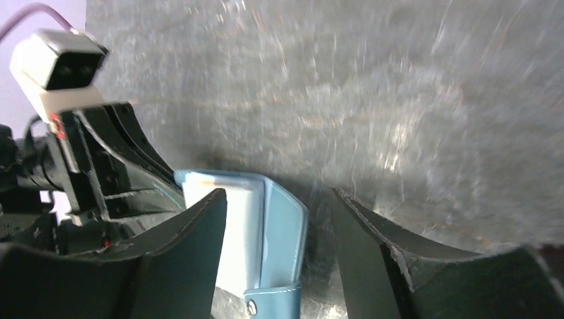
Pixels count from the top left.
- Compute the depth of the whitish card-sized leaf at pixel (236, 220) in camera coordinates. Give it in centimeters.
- It's about 21.3 cm away.
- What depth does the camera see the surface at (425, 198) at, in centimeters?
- The surface at (425, 198) sits about 15.3 cm away.
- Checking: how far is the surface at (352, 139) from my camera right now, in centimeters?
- Depth: 18.1 cm.
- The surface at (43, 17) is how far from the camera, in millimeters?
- The surface at (43, 17) sits about 562 mm away.
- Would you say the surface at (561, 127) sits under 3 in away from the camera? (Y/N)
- N.
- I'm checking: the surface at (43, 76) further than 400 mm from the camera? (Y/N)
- N.
